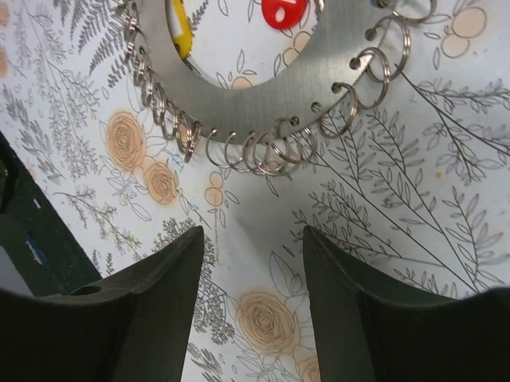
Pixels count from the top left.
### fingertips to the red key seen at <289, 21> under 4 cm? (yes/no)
no

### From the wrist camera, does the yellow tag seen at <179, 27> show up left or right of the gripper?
left

